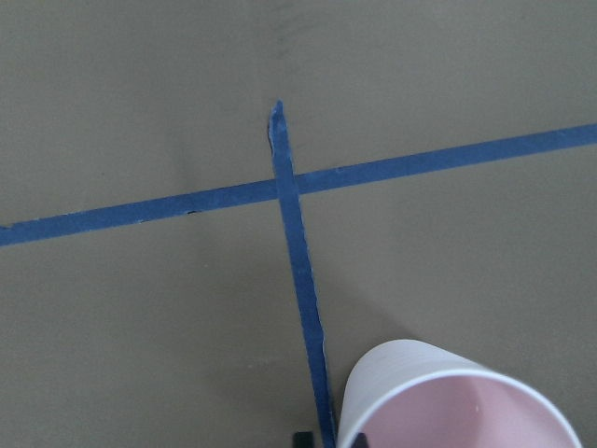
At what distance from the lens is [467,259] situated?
0.22 metres

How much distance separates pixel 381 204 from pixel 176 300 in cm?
11.1

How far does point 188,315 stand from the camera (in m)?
0.21

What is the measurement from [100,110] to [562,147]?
0.765 ft

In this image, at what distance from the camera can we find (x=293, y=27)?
8.54 inches

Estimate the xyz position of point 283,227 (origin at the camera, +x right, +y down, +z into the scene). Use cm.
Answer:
(-0.8, 0.0, 21.5)

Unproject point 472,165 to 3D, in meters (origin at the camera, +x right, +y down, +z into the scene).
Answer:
(0.088, -0.031, 0.219)

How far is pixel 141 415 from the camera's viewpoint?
0.21 meters

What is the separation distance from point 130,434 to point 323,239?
0.13m

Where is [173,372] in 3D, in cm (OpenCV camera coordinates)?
(-6.1, 7.1, 21.1)

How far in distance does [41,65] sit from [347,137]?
15.4 centimetres

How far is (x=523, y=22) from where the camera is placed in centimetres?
22.2

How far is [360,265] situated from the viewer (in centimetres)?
21.6

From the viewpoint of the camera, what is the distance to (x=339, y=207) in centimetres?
21.6

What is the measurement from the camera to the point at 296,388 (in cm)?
21.4

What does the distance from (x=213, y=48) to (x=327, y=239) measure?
111mm

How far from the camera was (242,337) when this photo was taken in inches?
8.39

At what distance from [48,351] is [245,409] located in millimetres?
99
